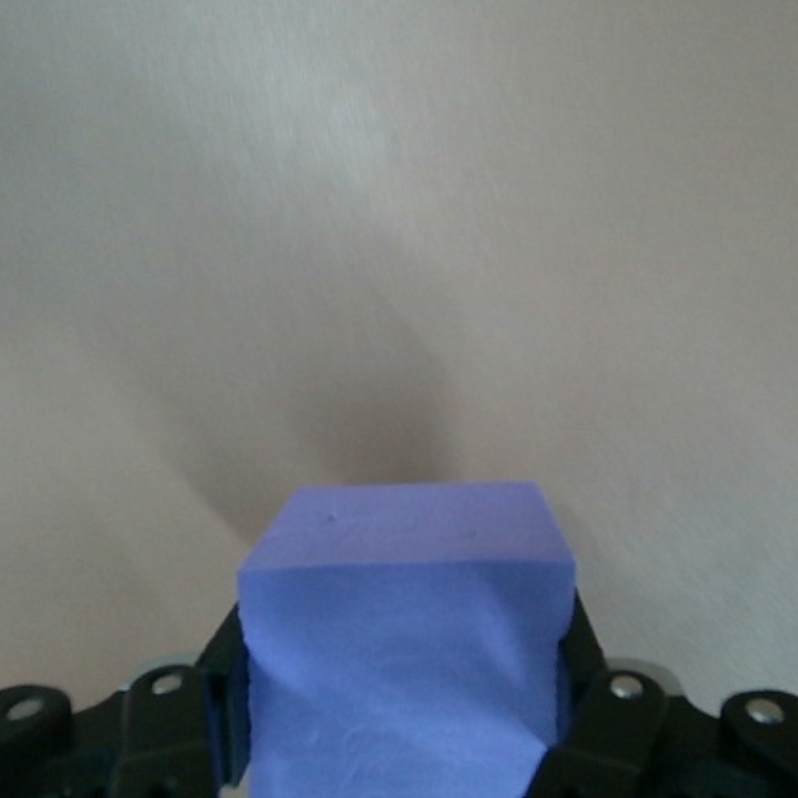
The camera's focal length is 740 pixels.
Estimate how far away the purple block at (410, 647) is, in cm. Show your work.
Actual size ≈ 5.5 cm
Edges: (249, 647), (557, 647)
Size in pixels = 557 − 249 = 308 px
Distance from the camera = focal length × actual size ÷ size in pixels = 740 × 5.5 ÷ 308 = 13.2 cm
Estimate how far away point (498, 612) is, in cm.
13.2
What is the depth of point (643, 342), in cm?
23.0
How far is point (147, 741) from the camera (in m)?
0.096
